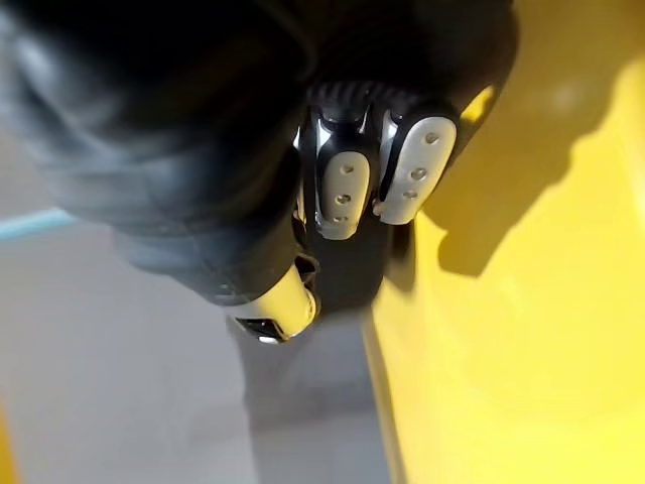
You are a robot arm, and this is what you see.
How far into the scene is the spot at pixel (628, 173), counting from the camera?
Roughly 8.1 centimeters from the viewpoint.
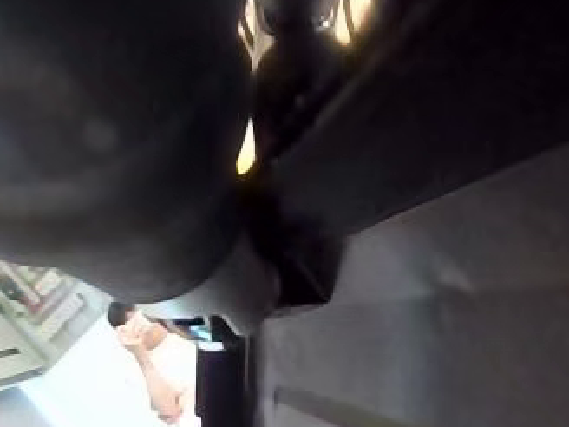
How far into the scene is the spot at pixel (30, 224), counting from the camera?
Roughly 6.4 centimeters from the viewpoint.
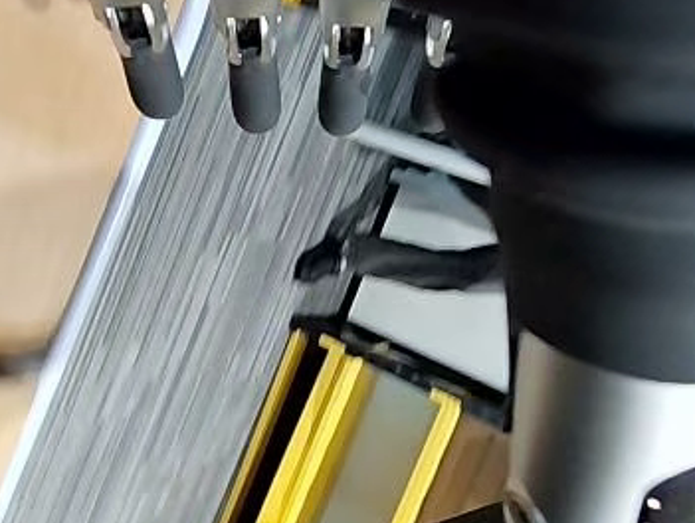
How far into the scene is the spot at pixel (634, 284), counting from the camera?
Roughly 6.4 centimeters from the viewpoint.
